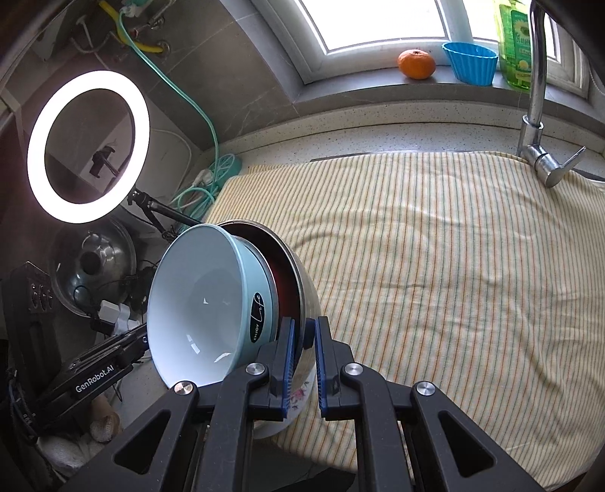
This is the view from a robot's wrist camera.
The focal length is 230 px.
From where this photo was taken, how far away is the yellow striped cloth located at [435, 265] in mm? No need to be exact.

222 mm

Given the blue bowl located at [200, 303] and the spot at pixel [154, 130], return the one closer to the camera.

The blue bowl located at [200, 303]

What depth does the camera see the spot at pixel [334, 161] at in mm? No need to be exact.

363 mm

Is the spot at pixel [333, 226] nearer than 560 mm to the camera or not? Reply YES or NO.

YES

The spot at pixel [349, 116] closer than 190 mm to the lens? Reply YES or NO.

NO

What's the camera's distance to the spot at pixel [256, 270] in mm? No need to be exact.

120 mm

